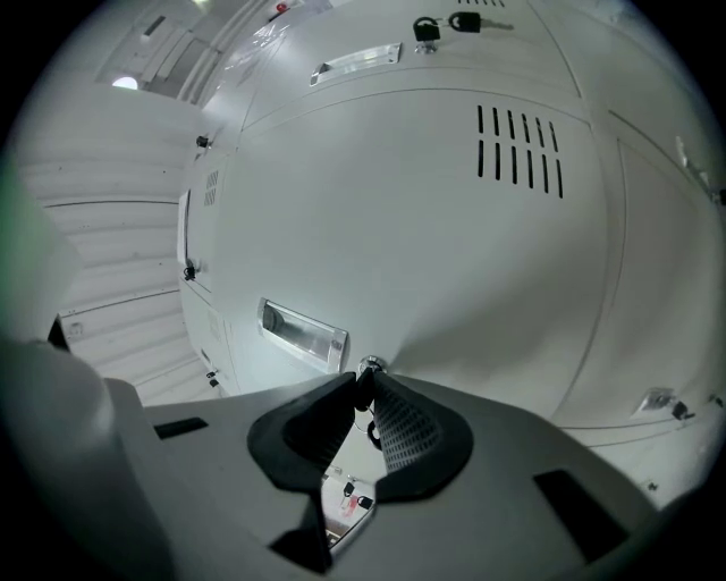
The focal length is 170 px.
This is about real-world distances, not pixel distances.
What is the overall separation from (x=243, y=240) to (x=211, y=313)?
0.234 meters

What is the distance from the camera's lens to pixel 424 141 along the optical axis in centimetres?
9.5

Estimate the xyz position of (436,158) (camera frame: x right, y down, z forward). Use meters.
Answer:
(0.047, -0.090, 0.094)

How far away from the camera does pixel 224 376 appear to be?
1.148ft

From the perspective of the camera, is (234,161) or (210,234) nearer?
(234,161)

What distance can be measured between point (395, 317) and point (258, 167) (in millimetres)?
237

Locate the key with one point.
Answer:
[365, 395]

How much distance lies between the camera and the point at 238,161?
18.4 cm

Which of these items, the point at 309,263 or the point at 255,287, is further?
the point at 255,287

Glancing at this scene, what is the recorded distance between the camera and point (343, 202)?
0.128 metres

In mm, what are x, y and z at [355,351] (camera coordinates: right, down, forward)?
(-9, 53, 144)

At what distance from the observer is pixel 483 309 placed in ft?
0.327

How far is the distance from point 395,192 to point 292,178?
109 mm

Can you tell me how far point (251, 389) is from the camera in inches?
10.97

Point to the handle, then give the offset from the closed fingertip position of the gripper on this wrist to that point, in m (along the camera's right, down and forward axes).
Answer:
[302, 329], offset (-0.056, -0.014, 0.056)

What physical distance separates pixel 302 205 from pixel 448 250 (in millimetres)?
131

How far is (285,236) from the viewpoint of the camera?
0.524ft

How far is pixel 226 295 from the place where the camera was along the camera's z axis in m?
0.244

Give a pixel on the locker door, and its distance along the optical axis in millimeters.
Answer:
[454, 285], 106 millimeters

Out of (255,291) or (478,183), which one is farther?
(255,291)
